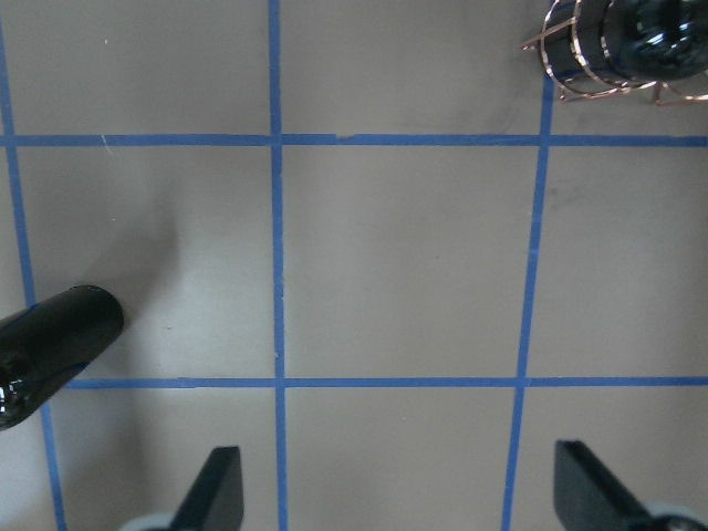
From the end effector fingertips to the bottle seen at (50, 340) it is 335mm.
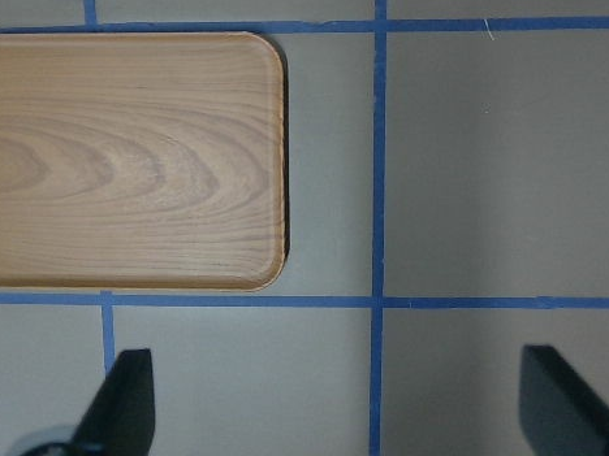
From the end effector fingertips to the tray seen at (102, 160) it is 407mm.
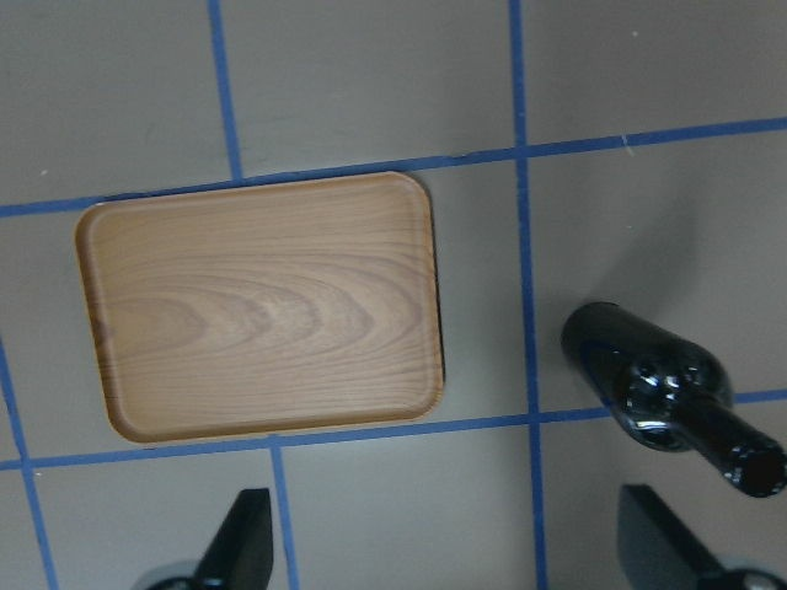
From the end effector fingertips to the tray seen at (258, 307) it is 381mm.
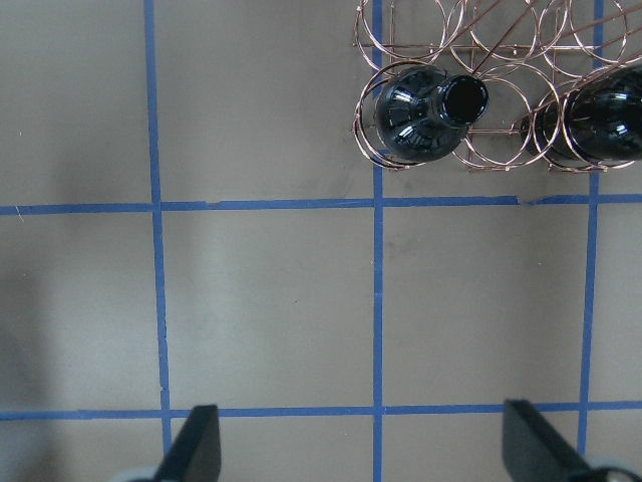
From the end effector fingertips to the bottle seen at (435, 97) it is 180mm.
